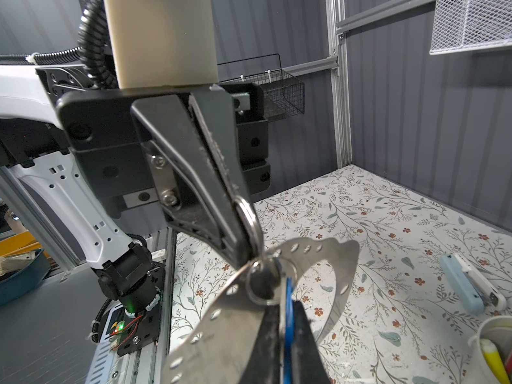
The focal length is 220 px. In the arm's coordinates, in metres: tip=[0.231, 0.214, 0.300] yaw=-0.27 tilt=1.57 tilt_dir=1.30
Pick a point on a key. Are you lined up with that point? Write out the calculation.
Key: at (288, 301)
Spot straight below the gripper: (284, 312)
Gap right in the picture ≈ 0.003 m
Gap up in the picture ≈ -0.004 m
Picture right, in the arm's axes = (cos(yaw), sin(yaw)) = (cos(-0.27), sin(-0.27)) = (0.964, -0.267)
Picture up, in the arm's axes = (-sin(yaw), cos(yaw)) = (0.267, 0.964)
Move = gap right × picture right + gap up × picture up = 0.003 × (0.964, -0.267) + (-0.004) × (0.267, 0.964) = (0.002, -0.005) m
New position = tip + move = (0.231, 0.214) + (0.002, -0.005) = (0.233, 0.209) m
Length of the move = √(0.002² + (-0.005)²) = 0.005 m
Lined up (within 0.02 m)? 0.005 < 0.02, so yes
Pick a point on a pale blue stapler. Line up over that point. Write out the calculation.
Pale blue stapler: at (467, 284)
Spot straight below the gripper: (284, 312)
Gap right in the picture ≈ 0.272 m
Gap up in the picture ≈ 0.192 m
Picture right, in the arm's axes = (cos(yaw), sin(yaw)) = (cos(-0.27), sin(-0.27)) = (0.964, -0.267)
Picture up, in the arm's axes = (-sin(yaw), cos(yaw)) = (0.267, 0.964)
Move = gap right × picture right + gap up × picture up = 0.272 × (0.964, -0.267) + 0.192 × (0.267, 0.964) = (0.313, 0.112) m
New position = tip + move = (0.231, 0.214) + (0.313, 0.112) = (0.544, 0.326) m
Length of the move = √(0.313² + 0.112²) = 0.332 m
Lined up already (within 0.02 m)? 0.332 ≥ 0.02, so no
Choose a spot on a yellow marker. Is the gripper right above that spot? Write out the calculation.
Yellow marker: at (494, 358)
Spot straight below the gripper: (284, 312)
Gap right in the picture ≈ 0.188 m
Gap up in the picture ≈ 0.061 m (as if seen from straight overhead; perspective puts the point's pixel below the landing spot)
Picture right, in the arm's axes = (cos(yaw), sin(yaw)) = (cos(-0.27), sin(-0.27)) = (0.964, -0.267)
Picture up, in the arm's axes = (-sin(yaw), cos(yaw)) = (0.267, 0.964)
Move = gap right × picture right + gap up × picture up = 0.188 × (0.964, -0.267) + 0.061 × (0.267, 0.964) = (0.198, 0.009) m
New position = tip + move = (0.231, 0.214) + (0.198, 0.009) = (0.429, 0.223) m
Length of the move = √(0.198² + 0.009²) = 0.198 m
Lined up (within 0.02 m)? 0.198 ≥ 0.02, so no
